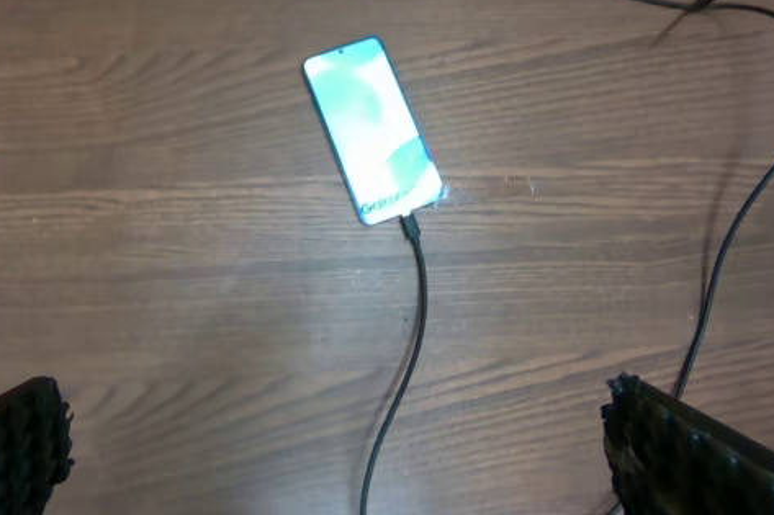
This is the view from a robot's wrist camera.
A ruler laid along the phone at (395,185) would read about 6.2 inches.
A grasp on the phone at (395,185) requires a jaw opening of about 2.9 inches.
